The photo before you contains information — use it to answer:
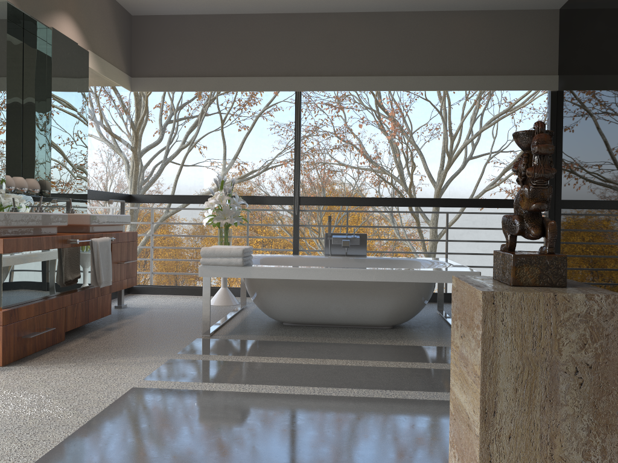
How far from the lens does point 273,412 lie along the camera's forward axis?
232cm

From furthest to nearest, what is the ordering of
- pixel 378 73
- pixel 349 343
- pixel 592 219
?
1. pixel 378 73
2. pixel 592 219
3. pixel 349 343

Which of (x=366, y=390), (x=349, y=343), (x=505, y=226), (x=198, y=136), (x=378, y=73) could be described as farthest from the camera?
(x=198, y=136)

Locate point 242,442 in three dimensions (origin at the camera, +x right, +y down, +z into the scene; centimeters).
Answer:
(-25, 81, 200)

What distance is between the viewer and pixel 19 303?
3165mm

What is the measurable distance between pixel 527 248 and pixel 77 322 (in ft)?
19.0

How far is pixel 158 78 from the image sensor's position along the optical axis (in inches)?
225

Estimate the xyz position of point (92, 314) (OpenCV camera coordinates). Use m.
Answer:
(-1.61, 0.66, 3.96)

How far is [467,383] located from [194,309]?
395 cm

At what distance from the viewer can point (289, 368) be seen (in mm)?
3006

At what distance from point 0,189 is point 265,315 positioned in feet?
7.34

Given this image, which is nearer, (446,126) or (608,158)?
(608,158)

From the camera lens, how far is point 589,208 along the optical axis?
15.2ft

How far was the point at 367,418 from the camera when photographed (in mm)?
2265

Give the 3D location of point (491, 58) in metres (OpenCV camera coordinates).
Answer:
(1.86, -1.71, 5.44)

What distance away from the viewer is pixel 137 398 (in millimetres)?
2468

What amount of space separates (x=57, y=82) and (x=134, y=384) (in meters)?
2.74

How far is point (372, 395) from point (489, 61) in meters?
4.10

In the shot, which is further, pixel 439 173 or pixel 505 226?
pixel 439 173

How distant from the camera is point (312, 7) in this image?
545 cm

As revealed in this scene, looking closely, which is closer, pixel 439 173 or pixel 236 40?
pixel 236 40

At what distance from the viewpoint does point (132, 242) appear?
184 inches

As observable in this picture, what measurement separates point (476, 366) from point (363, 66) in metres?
4.83
